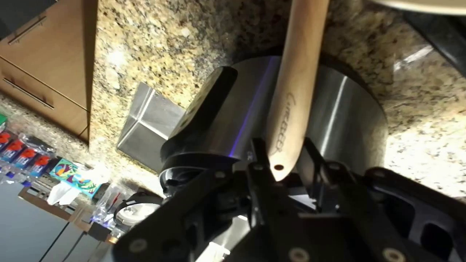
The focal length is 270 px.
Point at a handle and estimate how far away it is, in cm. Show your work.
Position in the image: (290, 108)
Edges: (276, 85), (313, 92)
Size in pixels = √((313 - 276)² + (92 - 85)²) = 38 px
Physical size ≈ 2.1 cm
Distance = focal length · physical size / size in pixels = 270 · 2.1 / 38 = 14.9 cm
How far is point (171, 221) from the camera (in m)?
0.091
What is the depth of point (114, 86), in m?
0.568
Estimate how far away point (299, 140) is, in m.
0.152
